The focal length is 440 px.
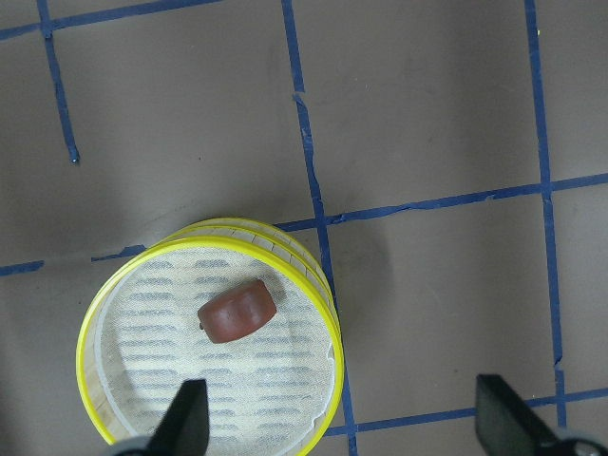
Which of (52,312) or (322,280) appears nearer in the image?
(322,280)

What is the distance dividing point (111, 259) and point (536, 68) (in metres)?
0.484

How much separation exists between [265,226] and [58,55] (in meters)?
0.272

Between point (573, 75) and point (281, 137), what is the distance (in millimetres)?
301

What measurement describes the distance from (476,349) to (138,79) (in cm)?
45.9

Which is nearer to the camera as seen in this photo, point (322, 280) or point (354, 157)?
point (322, 280)

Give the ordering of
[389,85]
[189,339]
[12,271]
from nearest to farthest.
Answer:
[189,339] → [389,85] → [12,271]

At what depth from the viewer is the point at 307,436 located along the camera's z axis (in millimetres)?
382

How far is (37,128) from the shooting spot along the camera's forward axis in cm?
45.3

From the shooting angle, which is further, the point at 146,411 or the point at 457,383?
the point at 457,383

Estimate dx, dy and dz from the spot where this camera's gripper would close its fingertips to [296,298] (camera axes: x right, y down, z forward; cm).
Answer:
(-2.2, 0.4, 22.4)

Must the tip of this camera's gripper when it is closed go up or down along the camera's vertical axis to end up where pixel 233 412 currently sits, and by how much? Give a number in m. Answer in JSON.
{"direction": "down", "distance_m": 0.115}

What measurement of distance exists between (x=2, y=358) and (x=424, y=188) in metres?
0.503

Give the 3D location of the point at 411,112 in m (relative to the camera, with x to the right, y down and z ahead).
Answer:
(0.104, -0.115, 0.448)

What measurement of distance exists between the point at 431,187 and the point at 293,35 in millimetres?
209

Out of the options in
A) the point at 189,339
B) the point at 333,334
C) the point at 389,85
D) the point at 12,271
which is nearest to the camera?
the point at 333,334

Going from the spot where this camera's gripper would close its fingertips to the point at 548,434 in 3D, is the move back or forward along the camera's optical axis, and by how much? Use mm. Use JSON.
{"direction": "back", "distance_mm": 48}

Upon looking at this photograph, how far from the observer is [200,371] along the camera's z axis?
1.334ft

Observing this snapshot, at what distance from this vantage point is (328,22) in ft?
1.429

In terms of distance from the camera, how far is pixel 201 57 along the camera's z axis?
1.448ft

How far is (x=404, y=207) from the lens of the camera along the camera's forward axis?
0.463 meters

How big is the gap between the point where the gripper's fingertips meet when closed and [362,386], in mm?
356

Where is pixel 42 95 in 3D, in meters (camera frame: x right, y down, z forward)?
(-0.274, -0.133, 0.448)

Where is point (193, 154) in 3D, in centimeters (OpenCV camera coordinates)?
(-12.1, -7.3, 45.6)

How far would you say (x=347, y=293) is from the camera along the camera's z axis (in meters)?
0.476

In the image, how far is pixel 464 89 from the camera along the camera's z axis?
444 millimetres

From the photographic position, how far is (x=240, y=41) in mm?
439
